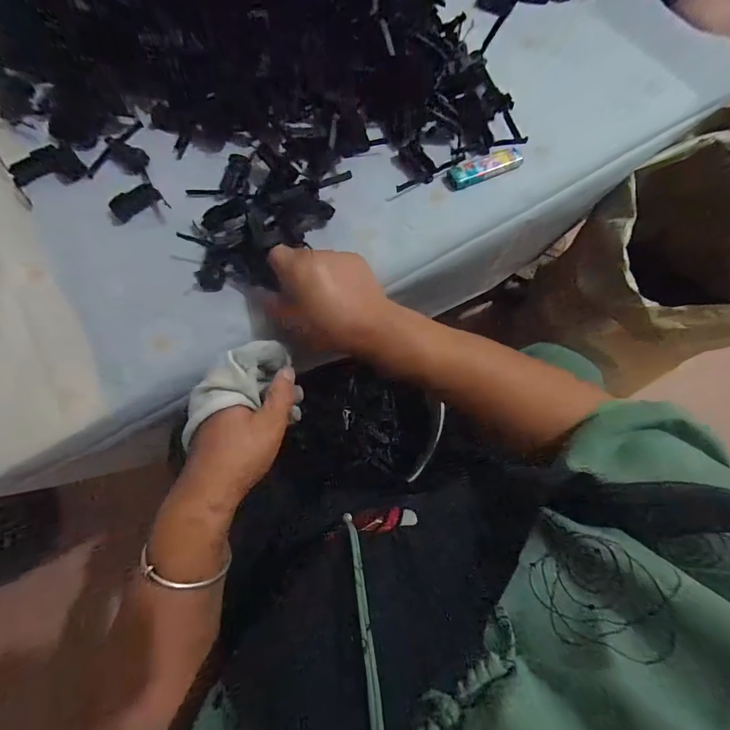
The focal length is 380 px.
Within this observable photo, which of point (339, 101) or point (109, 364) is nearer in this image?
point (109, 364)

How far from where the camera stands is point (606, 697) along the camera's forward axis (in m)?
0.142

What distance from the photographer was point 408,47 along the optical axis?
372 mm

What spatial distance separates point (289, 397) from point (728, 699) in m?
0.267

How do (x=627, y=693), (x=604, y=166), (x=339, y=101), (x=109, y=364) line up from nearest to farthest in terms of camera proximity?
(x=627, y=693) < (x=109, y=364) < (x=339, y=101) < (x=604, y=166)

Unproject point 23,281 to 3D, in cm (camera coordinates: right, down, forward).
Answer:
(-32.0, -7.8, 35.1)

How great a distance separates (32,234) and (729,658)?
1.859ft

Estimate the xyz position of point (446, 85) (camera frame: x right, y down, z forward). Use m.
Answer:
(0.084, -0.288, 0.387)

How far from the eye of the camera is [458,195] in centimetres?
39.3

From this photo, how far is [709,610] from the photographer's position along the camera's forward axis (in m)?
0.150

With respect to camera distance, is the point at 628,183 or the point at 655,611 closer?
the point at 655,611

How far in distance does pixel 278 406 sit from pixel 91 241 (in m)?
0.264

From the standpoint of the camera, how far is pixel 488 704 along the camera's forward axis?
0.506 ft

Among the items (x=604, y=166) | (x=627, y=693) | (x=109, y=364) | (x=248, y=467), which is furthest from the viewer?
(x=604, y=166)

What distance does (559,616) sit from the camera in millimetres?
179

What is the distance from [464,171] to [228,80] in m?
0.278

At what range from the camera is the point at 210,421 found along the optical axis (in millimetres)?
261

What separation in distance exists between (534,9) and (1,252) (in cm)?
67.6

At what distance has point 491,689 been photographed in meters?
0.159

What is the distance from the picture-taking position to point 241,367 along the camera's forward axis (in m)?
0.269

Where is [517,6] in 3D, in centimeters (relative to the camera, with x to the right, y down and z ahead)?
(19.3, -45.3, 47.4)

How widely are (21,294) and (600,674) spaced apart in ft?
1.618

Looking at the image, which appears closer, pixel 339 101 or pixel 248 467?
pixel 248 467
